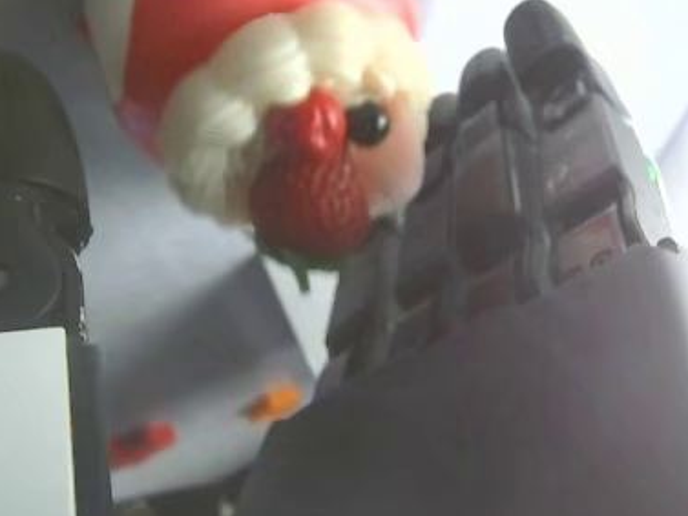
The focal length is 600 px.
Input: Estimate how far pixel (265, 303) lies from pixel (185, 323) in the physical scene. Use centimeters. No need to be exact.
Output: 4 cm
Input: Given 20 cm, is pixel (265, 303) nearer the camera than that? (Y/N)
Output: N
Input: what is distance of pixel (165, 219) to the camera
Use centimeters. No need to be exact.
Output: 21 cm
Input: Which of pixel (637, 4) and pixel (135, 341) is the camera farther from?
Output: pixel (135, 341)
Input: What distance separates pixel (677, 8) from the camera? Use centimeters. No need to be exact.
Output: 25 cm
